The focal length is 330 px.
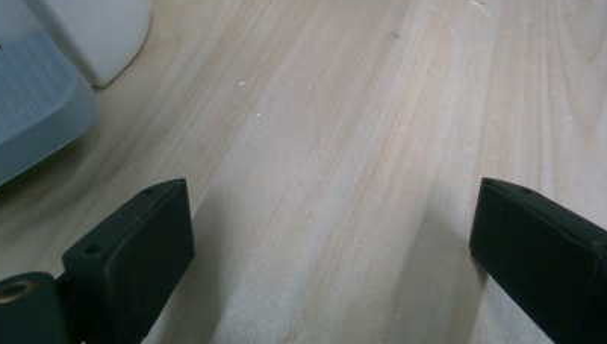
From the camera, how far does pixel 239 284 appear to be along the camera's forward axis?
93 mm

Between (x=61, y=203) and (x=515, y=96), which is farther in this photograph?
(x=515, y=96)

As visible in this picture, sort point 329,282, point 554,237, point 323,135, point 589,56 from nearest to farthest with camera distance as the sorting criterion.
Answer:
point 554,237 → point 329,282 → point 323,135 → point 589,56

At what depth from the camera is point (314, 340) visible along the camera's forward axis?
8.6cm

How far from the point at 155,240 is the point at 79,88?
0.170 ft

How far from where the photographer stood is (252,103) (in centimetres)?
12.5

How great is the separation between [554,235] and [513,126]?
0.07m

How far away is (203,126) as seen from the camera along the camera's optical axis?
0.12 metres

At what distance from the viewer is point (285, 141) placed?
11.7 cm

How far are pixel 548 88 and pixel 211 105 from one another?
133 mm

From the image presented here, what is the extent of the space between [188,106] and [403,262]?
0.09 meters

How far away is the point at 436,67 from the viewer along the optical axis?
13.5cm

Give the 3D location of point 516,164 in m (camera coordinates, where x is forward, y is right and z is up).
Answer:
(0.113, 0.074, 0.003)

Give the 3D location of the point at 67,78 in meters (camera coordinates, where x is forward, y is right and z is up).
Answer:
(0.088, -0.065, 0.026)

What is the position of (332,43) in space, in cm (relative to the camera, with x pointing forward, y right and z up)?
(14.1, 1.2, 5.5)

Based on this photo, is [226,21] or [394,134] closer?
[394,134]

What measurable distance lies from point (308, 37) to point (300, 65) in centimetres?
1.8

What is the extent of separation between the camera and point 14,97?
84 mm

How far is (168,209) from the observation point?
75 mm

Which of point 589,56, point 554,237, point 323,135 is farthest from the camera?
point 589,56

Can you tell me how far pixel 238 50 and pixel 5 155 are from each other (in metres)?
0.09

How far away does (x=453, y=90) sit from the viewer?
0.424 feet

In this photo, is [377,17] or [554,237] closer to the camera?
[554,237]
